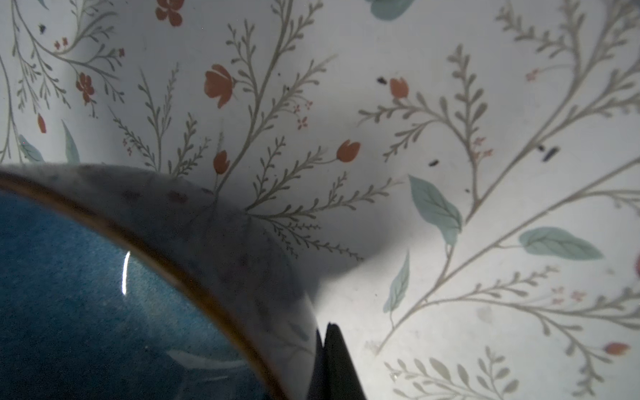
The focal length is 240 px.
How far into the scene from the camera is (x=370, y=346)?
0.374ft

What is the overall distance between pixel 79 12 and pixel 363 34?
147mm

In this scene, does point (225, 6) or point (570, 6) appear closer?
point (570, 6)

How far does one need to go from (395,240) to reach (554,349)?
6.8 cm

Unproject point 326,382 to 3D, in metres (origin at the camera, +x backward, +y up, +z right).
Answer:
(-0.071, -0.050, 0.002)

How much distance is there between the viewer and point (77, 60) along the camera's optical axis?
0.422ft

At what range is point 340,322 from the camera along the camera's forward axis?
116mm

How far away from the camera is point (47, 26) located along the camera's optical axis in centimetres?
13.0

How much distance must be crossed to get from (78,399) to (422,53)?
196mm

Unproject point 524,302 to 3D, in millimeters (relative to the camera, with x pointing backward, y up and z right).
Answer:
(-92, -36, 76)

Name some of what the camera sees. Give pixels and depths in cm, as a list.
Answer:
- dark blue bowl [76, 307]: 11.1 cm

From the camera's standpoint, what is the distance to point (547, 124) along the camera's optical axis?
79 millimetres

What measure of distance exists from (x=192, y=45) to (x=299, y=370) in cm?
12.7

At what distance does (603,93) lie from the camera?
0.243ft

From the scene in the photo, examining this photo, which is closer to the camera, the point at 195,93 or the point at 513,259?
the point at 513,259

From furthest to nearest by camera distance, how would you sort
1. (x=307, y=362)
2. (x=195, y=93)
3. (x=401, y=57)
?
(x=195, y=93), (x=401, y=57), (x=307, y=362)

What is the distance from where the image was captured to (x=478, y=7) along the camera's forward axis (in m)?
0.078

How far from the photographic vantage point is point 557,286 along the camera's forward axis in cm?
8.8
